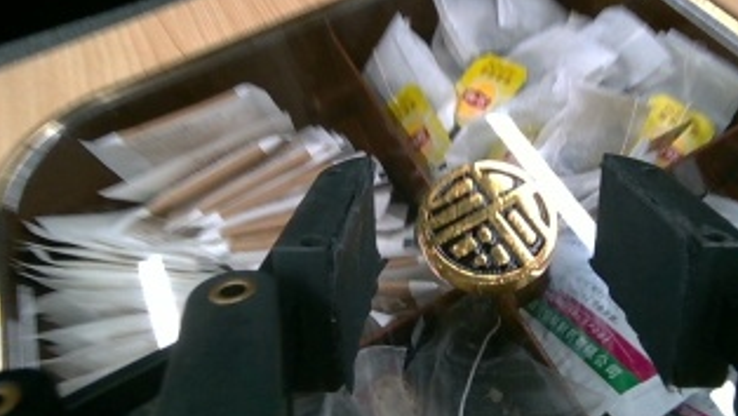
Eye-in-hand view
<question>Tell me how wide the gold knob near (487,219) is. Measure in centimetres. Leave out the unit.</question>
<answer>3.7</answer>
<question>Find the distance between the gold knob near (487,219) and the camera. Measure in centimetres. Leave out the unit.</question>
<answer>13.9</answer>
